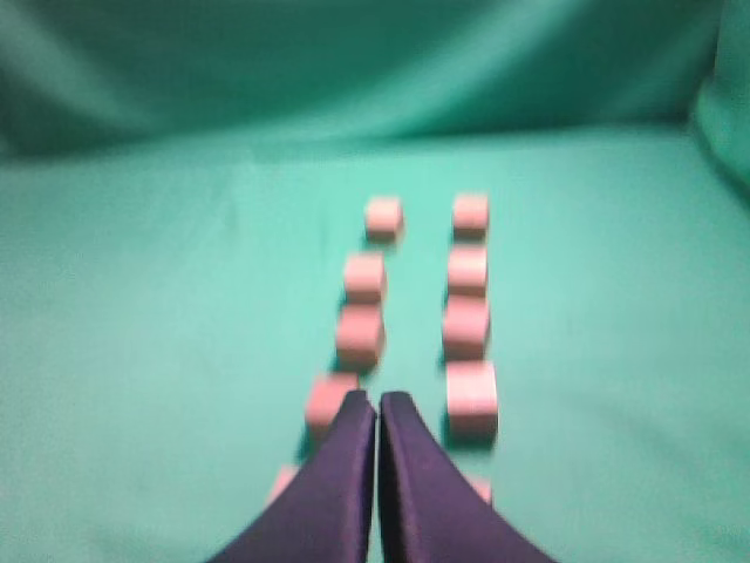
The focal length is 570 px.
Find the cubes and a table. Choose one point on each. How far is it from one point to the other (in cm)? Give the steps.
Cubes: pixel (466, 326), depth ≈ 39.5 cm
Table: pixel (151, 352), depth ≈ 44.6 cm
Gap in the image plane ≈ 23.7 cm
Depth gap = 44.6 - 39.5 = 5.1 cm
Distance = √(gap in the image plane² + depth gap²) = √(23.7² + 5.1²) = 24.2 cm
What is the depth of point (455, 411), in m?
0.35
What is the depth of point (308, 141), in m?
0.70
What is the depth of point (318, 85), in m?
0.67
